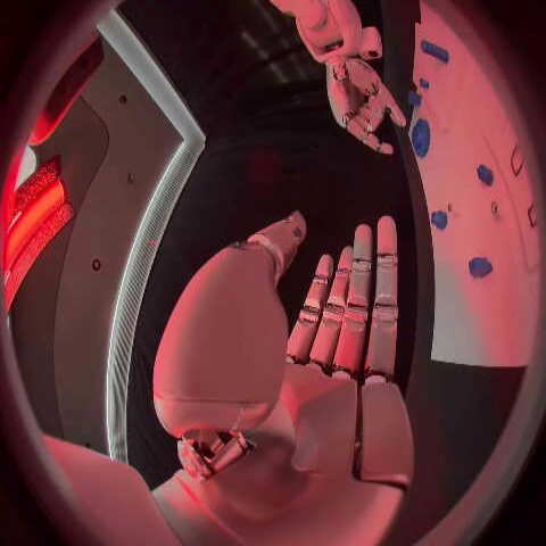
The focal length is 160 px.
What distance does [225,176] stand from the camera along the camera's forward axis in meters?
1.00

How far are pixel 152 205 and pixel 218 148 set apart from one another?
2.294ft

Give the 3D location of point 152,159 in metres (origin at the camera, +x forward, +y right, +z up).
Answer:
(0.951, -1.069, 0.788)

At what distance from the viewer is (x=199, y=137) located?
1.23m

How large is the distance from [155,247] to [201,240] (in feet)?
1.81

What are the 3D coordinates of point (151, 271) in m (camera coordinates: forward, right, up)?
(1.025, -1.015, 0.011)

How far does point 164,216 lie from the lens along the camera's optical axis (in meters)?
1.08

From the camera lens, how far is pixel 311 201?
723 mm

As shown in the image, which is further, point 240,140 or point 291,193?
point 240,140

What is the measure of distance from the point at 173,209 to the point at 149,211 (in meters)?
0.21

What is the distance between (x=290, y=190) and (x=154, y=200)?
1.12 metres

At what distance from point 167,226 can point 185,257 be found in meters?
0.44

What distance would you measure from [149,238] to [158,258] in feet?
0.55

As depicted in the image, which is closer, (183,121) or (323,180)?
(323,180)

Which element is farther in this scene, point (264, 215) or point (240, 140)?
point (240, 140)

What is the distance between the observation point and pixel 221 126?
1.30 metres

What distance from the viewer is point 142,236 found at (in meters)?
0.96

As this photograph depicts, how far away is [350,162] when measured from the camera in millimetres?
694

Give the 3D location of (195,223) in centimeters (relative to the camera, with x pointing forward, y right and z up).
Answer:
(97.2, -56.3, 27.6)

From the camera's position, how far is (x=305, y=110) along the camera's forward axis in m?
0.94

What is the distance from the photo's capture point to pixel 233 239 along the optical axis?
818mm
